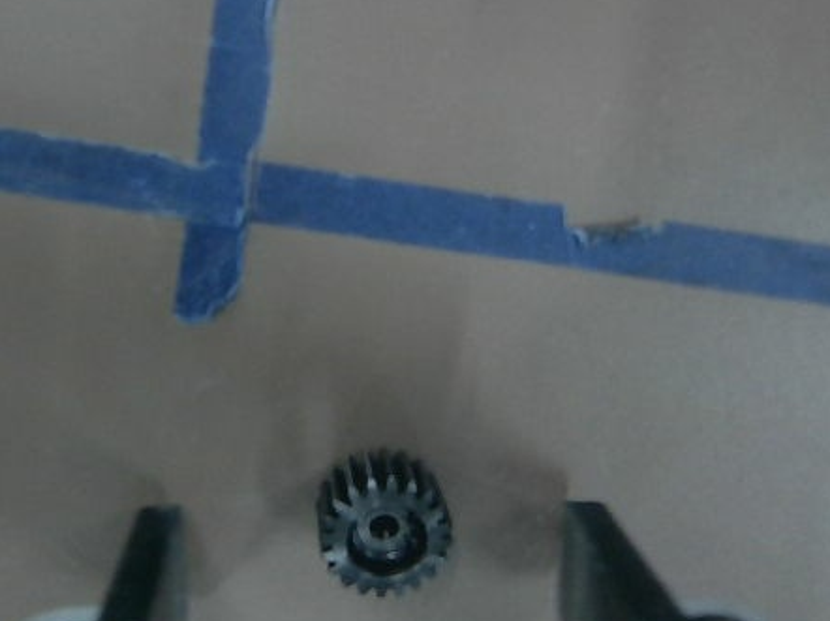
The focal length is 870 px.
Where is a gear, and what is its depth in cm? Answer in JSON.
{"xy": [382, 509], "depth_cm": 14.4}
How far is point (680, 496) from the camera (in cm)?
15.2
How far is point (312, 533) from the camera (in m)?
0.152
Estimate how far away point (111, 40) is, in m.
0.133
